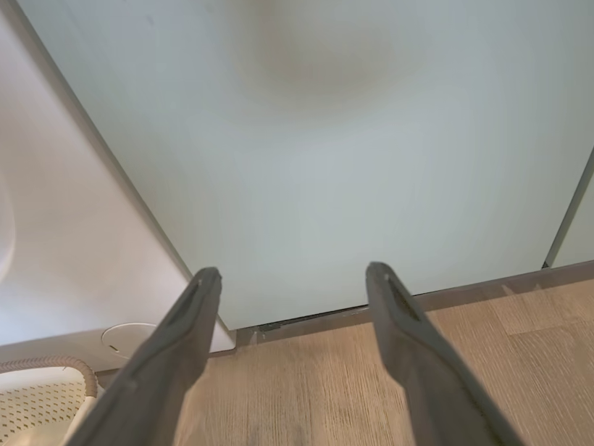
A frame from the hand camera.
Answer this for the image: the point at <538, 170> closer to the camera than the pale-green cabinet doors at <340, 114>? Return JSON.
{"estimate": false}

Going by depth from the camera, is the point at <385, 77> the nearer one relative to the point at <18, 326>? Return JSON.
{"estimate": true}

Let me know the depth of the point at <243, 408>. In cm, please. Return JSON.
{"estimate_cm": 48.3}

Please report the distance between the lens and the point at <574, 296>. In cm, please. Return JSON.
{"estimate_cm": 51.2}

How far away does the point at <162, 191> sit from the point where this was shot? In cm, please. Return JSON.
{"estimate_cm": 31.2}

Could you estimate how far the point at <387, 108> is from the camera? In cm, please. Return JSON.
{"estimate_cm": 27.9}

